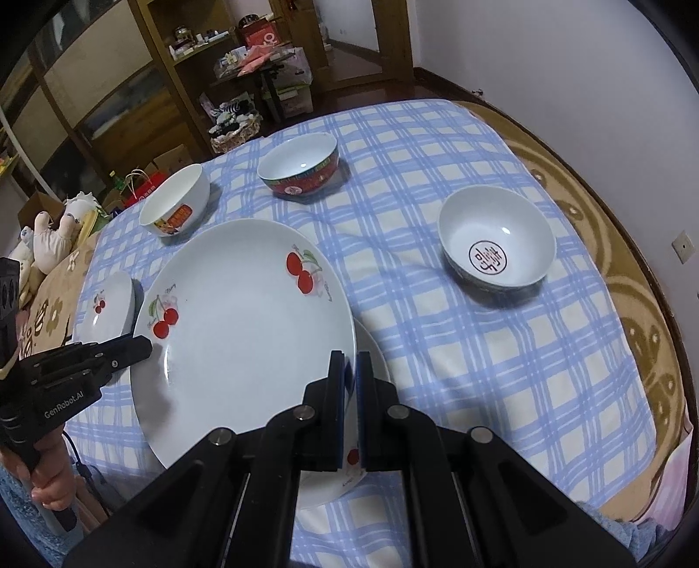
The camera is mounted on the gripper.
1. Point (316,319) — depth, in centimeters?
around 15.9 cm
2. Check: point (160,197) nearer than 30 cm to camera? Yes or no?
no
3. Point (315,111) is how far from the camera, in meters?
around 1.460 m
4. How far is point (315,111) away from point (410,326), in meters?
around 1.737 m
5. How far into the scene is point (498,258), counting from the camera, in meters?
around 0.235 m
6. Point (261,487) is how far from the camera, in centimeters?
around 4.8 cm
